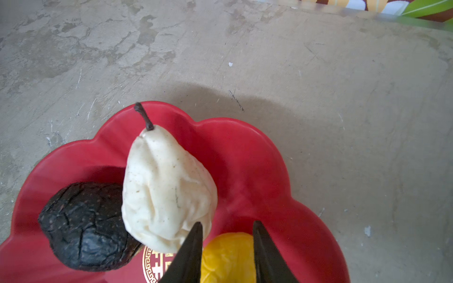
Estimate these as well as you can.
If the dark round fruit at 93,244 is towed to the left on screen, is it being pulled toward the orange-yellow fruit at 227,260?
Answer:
No
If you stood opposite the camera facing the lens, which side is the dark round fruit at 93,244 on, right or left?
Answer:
Right
